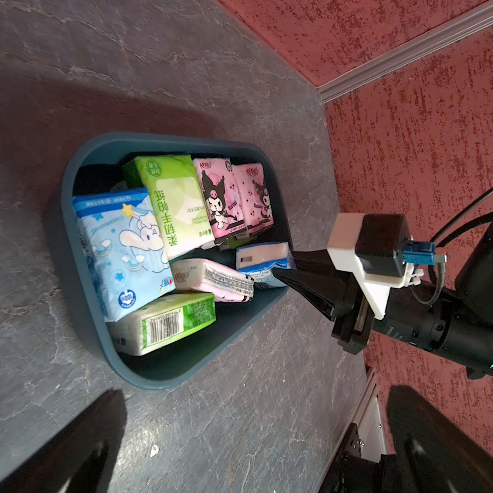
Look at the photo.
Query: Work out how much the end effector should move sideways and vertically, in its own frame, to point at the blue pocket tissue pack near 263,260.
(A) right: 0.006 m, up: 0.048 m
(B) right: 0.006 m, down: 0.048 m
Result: (B)
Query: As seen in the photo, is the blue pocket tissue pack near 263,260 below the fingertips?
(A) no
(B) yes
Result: (A)
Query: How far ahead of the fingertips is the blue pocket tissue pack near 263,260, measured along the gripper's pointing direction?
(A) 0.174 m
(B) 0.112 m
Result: (A)
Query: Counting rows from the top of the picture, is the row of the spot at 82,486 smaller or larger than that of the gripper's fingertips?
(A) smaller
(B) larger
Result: (B)
